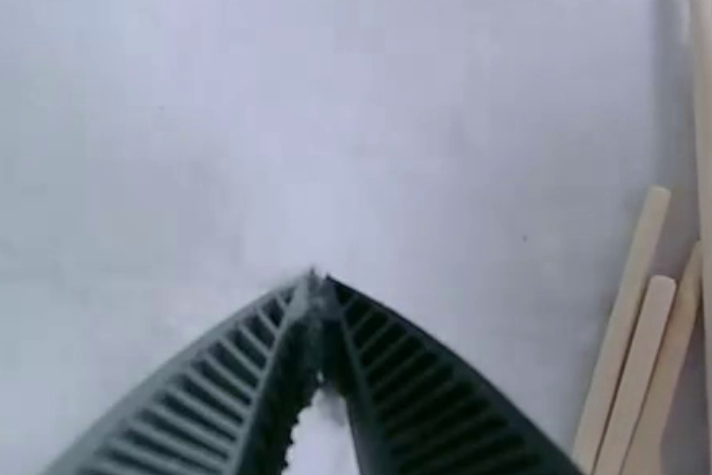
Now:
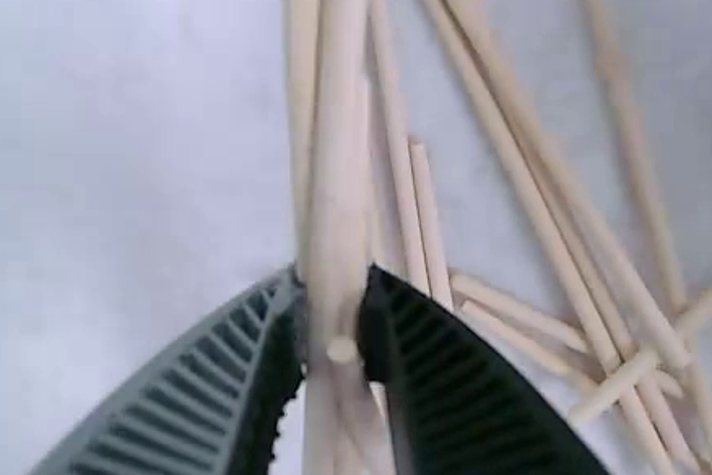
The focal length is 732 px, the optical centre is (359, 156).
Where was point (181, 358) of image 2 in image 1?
on the gripper
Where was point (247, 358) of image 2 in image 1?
on the gripper
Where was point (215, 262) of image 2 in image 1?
hidden
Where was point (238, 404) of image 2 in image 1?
on the gripper
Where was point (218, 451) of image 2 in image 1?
on the gripper
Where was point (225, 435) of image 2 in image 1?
on the gripper
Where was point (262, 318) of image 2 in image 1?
on the gripper
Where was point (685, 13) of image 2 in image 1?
out of view
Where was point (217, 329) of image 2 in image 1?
on the gripper
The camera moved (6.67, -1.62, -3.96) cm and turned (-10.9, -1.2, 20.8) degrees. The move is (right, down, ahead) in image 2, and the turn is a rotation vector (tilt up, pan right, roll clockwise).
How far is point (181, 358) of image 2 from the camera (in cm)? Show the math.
Match in image 1: it moves with the camera, so can't triangulate
Depth by eye ≈ 10.2 cm
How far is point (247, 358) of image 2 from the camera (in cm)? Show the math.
Match in image 1: it moves with the camera, so can't triangulate
Depth by eye ≈ 10.5 cm
